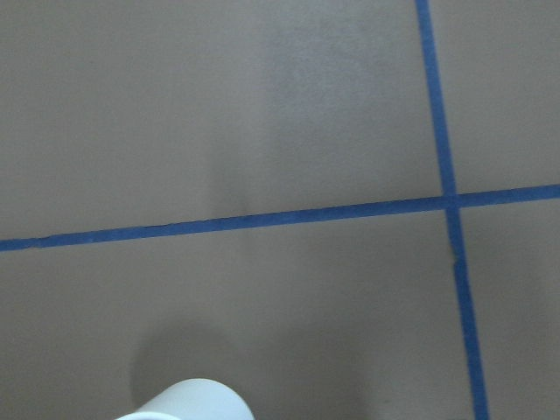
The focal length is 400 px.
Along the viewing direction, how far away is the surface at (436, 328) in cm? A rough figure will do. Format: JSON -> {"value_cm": 29}
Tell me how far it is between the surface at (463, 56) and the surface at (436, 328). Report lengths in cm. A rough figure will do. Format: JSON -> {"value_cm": 21}
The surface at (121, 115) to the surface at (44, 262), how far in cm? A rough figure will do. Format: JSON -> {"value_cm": 14}
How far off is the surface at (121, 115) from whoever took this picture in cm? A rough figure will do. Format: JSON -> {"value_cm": 35}
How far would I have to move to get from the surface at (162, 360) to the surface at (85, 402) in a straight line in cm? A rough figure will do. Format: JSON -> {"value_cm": 7}
